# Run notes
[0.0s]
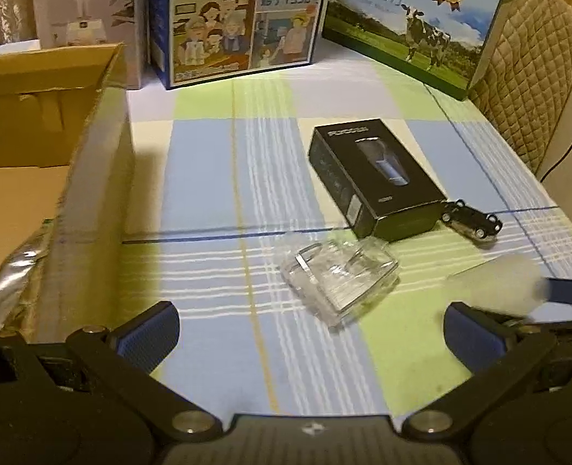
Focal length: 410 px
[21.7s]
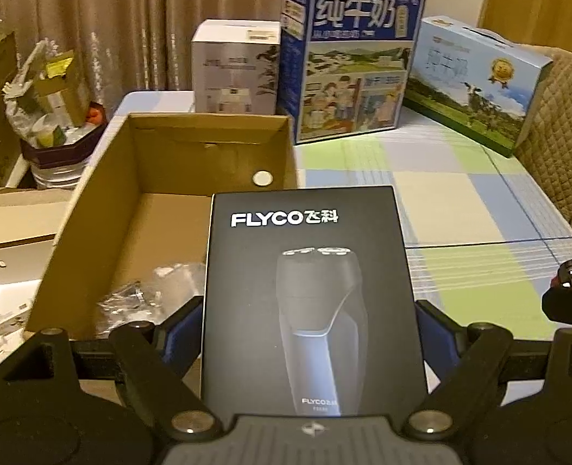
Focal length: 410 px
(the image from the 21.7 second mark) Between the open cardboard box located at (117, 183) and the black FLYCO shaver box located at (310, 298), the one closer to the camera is the black FLYCO shaver box.
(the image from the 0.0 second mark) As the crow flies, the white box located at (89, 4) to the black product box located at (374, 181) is 15 inches.
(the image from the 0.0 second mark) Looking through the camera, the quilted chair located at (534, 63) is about 28 inches away.
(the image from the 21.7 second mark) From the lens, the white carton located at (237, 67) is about 23 inches away.
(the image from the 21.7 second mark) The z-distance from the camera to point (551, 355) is 3 inches.
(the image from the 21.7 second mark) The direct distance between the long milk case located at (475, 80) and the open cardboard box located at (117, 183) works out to 26 inches.
